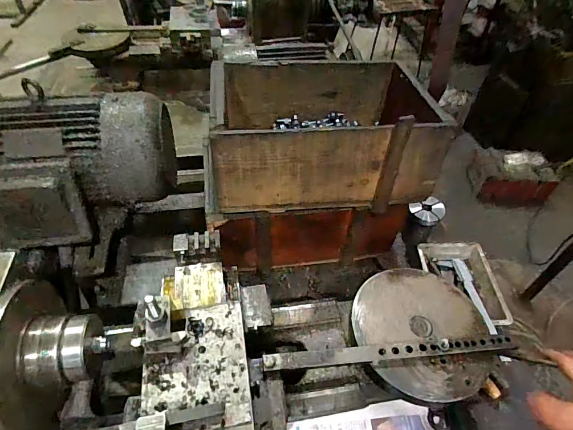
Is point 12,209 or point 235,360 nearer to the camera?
point 235,360

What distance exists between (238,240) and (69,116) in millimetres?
331

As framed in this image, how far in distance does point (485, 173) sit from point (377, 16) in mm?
1011

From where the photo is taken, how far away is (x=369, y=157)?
54.7 cm

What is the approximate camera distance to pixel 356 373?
0.50m

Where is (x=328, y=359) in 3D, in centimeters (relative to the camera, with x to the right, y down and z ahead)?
(5.2, 17.9, 45.6)

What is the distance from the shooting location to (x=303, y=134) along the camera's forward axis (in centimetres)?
50.8

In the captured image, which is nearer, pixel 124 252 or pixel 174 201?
pixel 124 252

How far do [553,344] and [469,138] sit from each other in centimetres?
121.3

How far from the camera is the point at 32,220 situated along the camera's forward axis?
21.65 inches

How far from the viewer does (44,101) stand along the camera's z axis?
0.58 metres

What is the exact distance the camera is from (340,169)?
1.831 feet

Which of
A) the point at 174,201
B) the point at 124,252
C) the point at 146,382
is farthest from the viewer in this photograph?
the point at 174,201

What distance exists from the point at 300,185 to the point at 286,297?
24.8cm

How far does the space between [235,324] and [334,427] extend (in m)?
0.22

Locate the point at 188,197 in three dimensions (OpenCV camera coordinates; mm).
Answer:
(-232, -42, 871)

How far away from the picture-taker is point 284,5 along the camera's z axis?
1106mm

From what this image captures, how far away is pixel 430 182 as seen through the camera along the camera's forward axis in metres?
0.59

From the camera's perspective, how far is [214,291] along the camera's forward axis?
1.694 feet

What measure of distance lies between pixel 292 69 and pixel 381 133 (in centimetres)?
25.0

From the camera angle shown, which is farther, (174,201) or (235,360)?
(174,201)

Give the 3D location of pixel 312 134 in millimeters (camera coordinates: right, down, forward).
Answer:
(36, -111, 510)

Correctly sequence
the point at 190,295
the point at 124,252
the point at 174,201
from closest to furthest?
the point at 190,295
the point at 124,252
the point at 174,201
